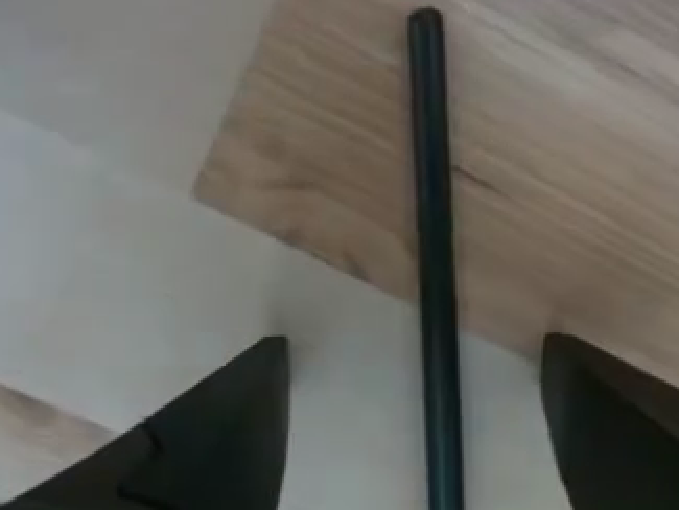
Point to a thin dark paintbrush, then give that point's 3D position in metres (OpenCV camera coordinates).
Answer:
(427, 283), at (0.013, 0.004, 0.102)

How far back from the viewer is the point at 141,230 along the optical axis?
0.329 ft

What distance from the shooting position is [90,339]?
4.22 inches

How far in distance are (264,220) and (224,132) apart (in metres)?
0.014

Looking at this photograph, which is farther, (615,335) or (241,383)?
(615,335)

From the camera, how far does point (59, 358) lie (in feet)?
0.355

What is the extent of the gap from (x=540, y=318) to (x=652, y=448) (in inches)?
1.46

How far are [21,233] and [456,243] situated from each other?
0.211ft

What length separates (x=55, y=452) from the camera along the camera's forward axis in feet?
0.380

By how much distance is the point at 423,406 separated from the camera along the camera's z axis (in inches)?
4.47

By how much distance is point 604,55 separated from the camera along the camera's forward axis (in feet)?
0.302

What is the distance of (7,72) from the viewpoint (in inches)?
3.60

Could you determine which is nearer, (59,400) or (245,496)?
(245,496)

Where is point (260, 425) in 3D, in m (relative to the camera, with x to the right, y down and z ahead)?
(-0.010, 0.021, 0.084)

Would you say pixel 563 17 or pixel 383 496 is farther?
pixel 383 496

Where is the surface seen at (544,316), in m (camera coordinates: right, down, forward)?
(0.033, 0.010, 0.108)

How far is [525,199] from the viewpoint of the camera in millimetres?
100

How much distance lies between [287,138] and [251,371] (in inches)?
1.27
